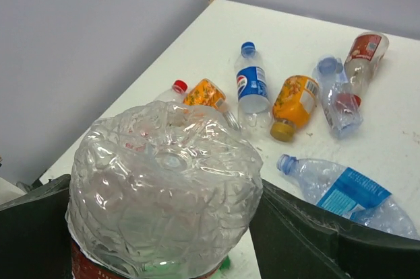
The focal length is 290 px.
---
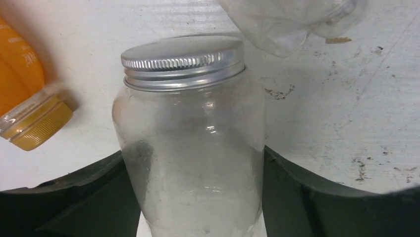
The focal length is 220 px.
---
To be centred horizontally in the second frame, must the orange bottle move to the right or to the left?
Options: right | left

right

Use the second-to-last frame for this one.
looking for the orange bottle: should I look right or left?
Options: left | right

right

